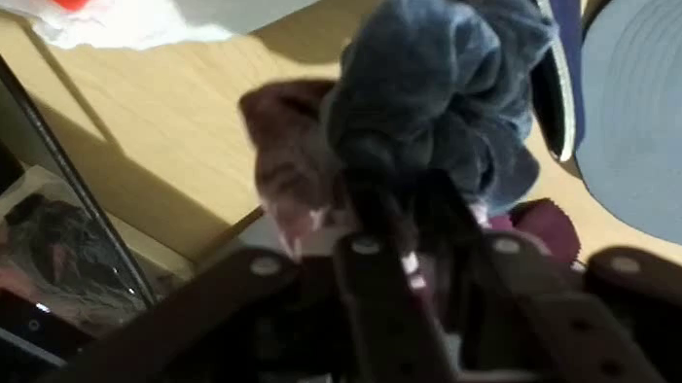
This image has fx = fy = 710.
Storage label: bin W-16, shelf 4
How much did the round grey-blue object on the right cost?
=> The photo can't tell me what it cost.
camera to the dark grey scrunchie at column 429, row 78 distance pls
Round it.
=> Approximately 0.16 m.
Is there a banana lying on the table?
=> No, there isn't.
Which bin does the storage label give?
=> W-16
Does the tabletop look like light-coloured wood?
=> Yes, it does.
